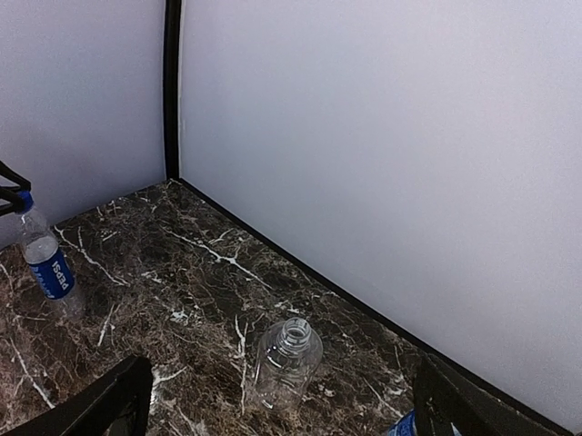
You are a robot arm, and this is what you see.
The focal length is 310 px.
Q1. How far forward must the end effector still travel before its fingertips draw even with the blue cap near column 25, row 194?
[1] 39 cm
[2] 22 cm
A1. [2] 22 cm

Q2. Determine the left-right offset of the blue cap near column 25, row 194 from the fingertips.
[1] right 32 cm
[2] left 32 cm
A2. [2] left 32 cm

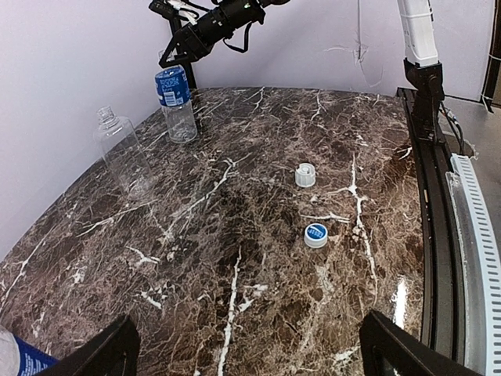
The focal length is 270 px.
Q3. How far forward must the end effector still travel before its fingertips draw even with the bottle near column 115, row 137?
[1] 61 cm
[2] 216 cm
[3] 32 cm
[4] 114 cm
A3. [3] 32 cm

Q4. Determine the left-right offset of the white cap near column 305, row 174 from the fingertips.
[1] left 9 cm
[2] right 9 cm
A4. [2] right 9 cm

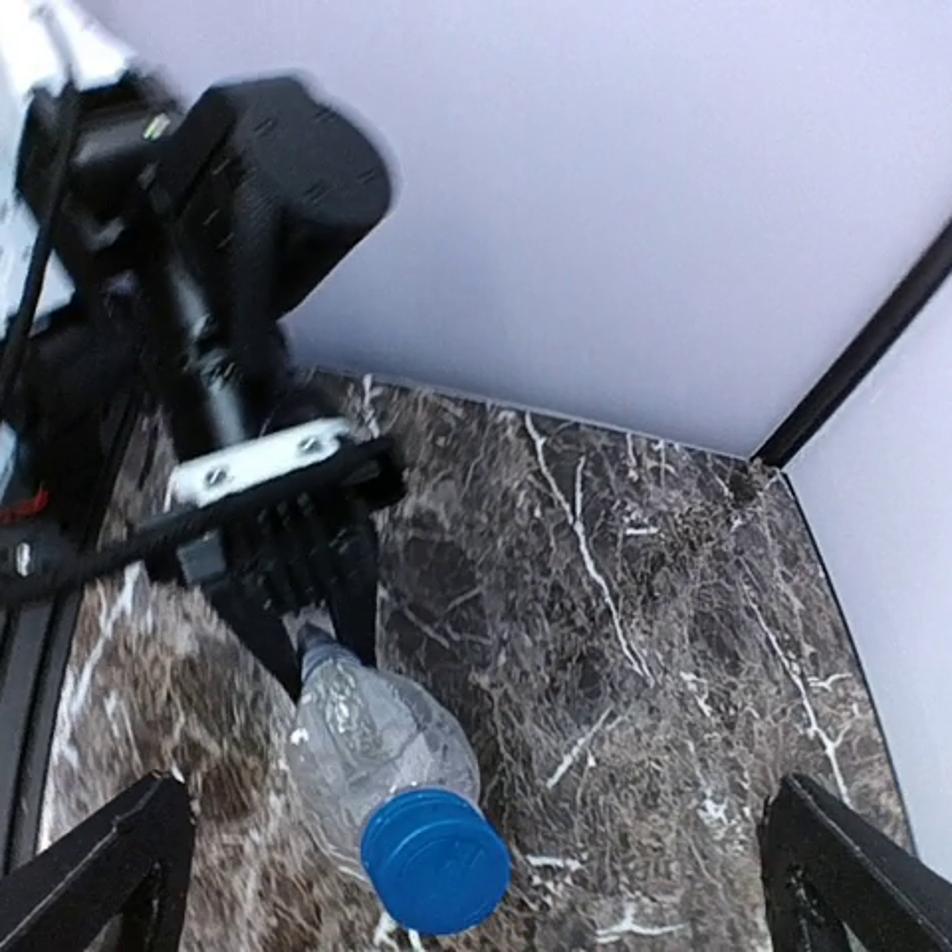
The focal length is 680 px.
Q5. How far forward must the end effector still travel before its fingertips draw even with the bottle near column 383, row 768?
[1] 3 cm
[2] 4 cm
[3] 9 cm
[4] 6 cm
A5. [4] 6 cm

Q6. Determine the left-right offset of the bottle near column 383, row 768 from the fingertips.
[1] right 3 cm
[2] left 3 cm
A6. [2] left 3 cm

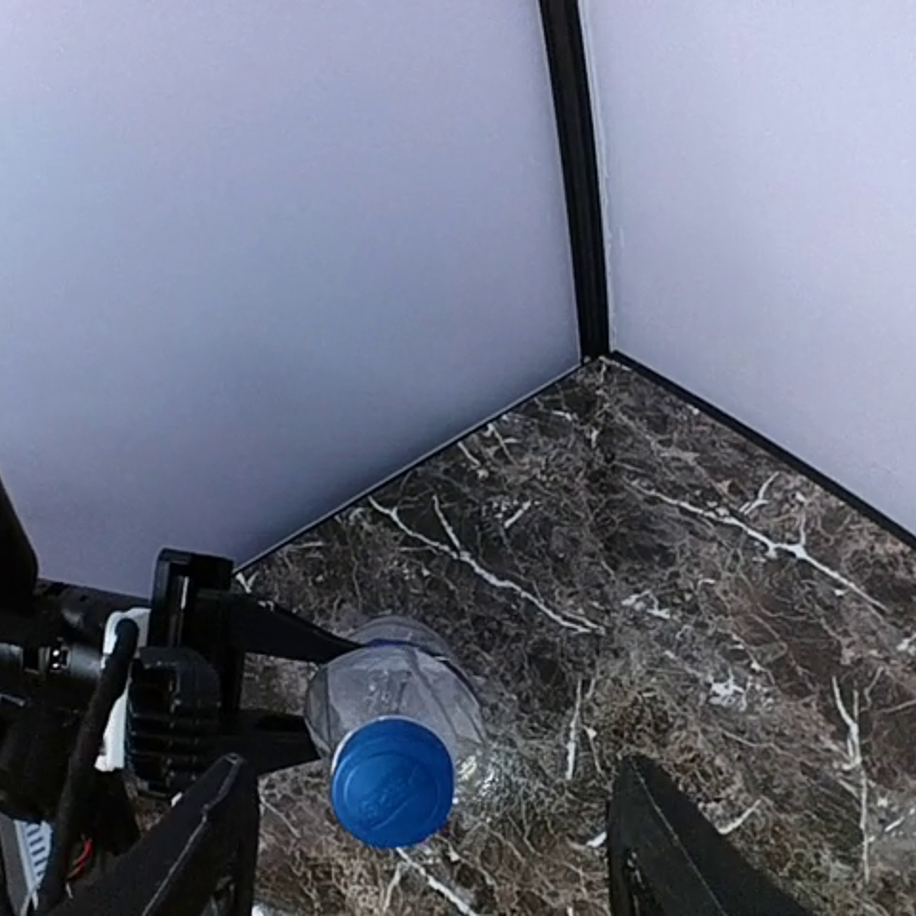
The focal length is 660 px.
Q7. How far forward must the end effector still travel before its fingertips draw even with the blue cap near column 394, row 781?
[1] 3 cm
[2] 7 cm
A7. [1] 3 cm

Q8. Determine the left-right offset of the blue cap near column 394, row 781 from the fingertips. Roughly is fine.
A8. left 1 cm

